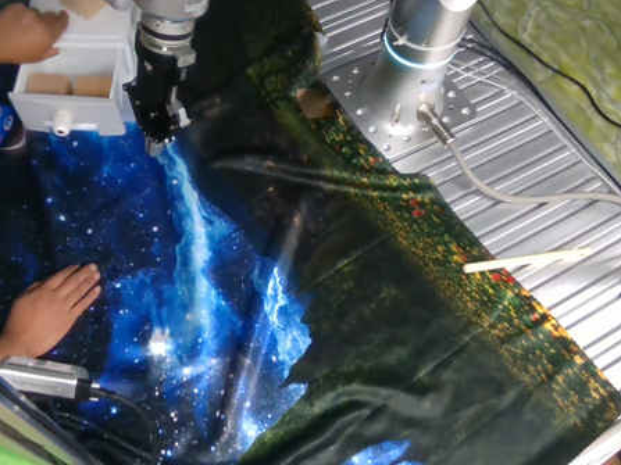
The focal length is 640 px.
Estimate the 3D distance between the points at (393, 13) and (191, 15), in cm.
41.4
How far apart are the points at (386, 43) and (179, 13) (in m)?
0.46
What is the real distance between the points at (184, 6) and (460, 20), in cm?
46.7
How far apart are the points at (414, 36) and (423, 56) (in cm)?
4.2
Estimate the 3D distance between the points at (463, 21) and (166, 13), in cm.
49.7
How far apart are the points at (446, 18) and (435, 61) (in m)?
0.10
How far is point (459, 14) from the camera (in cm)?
98.1
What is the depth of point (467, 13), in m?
0.99
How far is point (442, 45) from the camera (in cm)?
103.4
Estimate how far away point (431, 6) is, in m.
0.97
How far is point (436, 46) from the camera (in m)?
1.03
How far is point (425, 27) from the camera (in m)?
1.00
